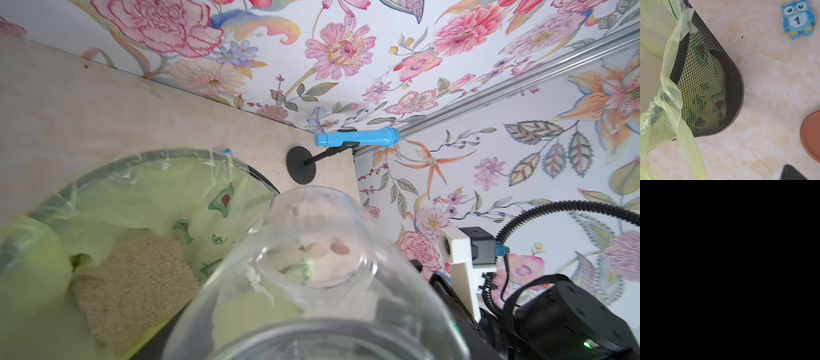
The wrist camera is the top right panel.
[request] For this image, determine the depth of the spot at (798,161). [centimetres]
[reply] Approx. 36.8 cm.
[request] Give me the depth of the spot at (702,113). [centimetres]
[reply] Approx. 26.6 cm.
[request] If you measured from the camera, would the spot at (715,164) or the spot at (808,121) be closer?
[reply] The spot at (808,121).
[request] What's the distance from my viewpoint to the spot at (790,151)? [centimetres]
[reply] Approx. 37.3 cm.
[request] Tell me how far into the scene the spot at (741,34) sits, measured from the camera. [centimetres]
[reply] Approx. 44.6 cm.
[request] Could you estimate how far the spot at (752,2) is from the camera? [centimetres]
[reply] Approx. 45.1 cm.
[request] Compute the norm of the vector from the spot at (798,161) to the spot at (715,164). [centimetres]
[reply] Approx. 15.3 cm.
